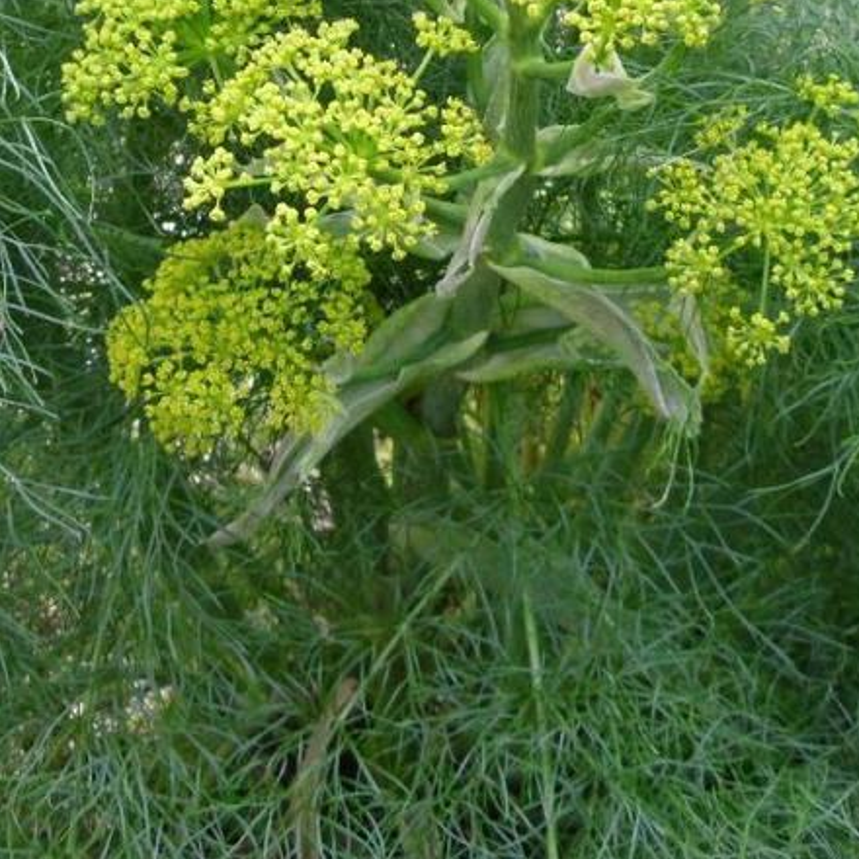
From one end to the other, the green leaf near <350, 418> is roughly 0.6 feet.
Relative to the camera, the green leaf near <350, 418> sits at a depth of 5.3 feet.
